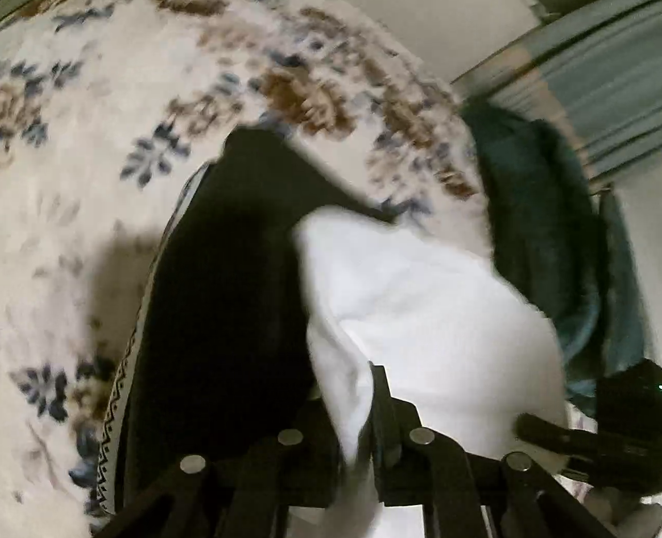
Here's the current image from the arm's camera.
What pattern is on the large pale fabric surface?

It has a floral pattern with brown flowers and dark bluish leaves.

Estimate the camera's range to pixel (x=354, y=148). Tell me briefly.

Close to 42 centimetres.

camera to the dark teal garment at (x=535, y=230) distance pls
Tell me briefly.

Close to 49 centimetres.

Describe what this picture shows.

A black gripper is holding a piece of white cloth beside a black fabric item on a flower-patterned surface, with dark teal fabric off to the right.

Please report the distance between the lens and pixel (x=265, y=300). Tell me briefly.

Close to 14 centimetres.

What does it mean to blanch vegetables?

Boil briefly, then cool in ice water

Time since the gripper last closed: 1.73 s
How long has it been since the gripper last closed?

It has been 1.73 s since the gripper last closed.

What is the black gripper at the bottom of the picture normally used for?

Grasping and moving objects

